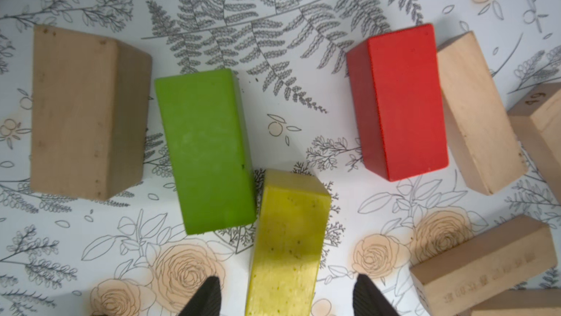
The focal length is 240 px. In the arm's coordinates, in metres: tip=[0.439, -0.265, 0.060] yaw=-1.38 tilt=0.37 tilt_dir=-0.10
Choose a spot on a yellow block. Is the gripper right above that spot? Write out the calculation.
Yellow block: at (288, 249)
Where the gripper would land: (280, 267)
Error right in the picture ≈ 0.003 m
Error up in the picture ≈ 0.007 m
Picture right, in the arm's axes = (cos(yaw), sin(yaw)) = (cos(-1.38), sin(-1.38)) = (0.190, -0.982)
Picture up, in the arm's axes = (-sin(yaw), cos(yaw)) = (0.982, 0.190)
Move = error right × picture right + error up × picture up = 0.003 × (0.190, -0.982) + 0.007 × (0.982, 0.190) = (0.007, -0.002) m
New position = tip + move = (0.439, -0.265) + (0.007, -0.002) = (0.446, -0.267) m
Length of the move = √(0.007² + (-0.002)²) = 0.007 m
Lined up (within 0.02 m)? 0.007 < 0.02, so yes
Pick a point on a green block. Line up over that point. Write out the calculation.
Green block: at (206, 151)
Where the gripper would land: (280, 267)
Error right in the picture ≈ -0.030 m
Error up in the picture ≈ 0.049 m
Picture right, in the arm's axes = (cos(yaw), sin(yaw)) = (cos(-1.38), sin(-1.38)) = (0.190, -0.982)
Picture up, in the arm's axes = (-sin(yaw), cos(yaw)) = (0.982, 0.190)
Move = error right × picture right + error up × picture up = -0.030 × (0.190, -0.982) + 0.049 × (0.982, 0.190) = (0.042, 0.039) m
New position = tip + move = (0.439, -0.265) + (0.042, 0.039) = (0.481, -0.226) m
Length of the move = √(0.042² + 0.039²) = 0.057 m
Already lined up (within 0.02 m)? 0.057 ≥ 0.02, so no
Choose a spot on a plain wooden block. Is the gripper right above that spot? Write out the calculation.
Plain wooden block: at (477, 113)
Where the gripper would land: (280, 267)
Error right in the picture ≈ 0.099 m
Error up in the picture ≈ 0.062 m
Picture right, in the arm's axes = (cos(yaw), sin(yaw)) = (cos(-1.38), sin(-1.38)) = (0.190, -0.982)
Picture up, in the arm's axes = (-sin(yaw), cos(yaw)) = (0.982, 0.190)
Move = error right × picture right + error up × picture up = 0.099 × (0.190, -0.982) + 0.062 × (0.982, 0.190) = (0.080, -0.085) m
New position = tip + move = (0.439, -0.265) + (0.080, -0.085) = (0.519, -0.350) m
Length of the move = √(0.080² + (-0.085)²) = 0.117 m
Lined up (within 0.02 m)? 0.117 ≥ 0.02, so no
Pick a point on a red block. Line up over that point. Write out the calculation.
Red block: at (402, 101)
Where the gripper would land: (280, 267)
Error right in the picture ≈ 0.052 m
Error up in the picture ≈ 0.067 m
Picture right, in the arm's axes = (cos(yaw), sin(yaw)) = (cos(-1.38), sin(-1.38)) = (0.190, -0.982)
Picture up, in the arm's axes = (-sin(yaw), cos(yaw)) = (0.982, 0.190)
Move = error right × picture right + error up × picture up = 0.052 × (0.190, -0.982) + 0.067 × (0.982, 0.190) = (0.076, -0.038) m
New position = tip + move = (0.439, -0.265) + (0.076, -0.038) = (0.515, -0.303) m
Length of the move = √(0.076² + (-0.038)²) = 0.085 m
Already lined up (within 0.02 m)? 0.085 ≥ 0.02, so no
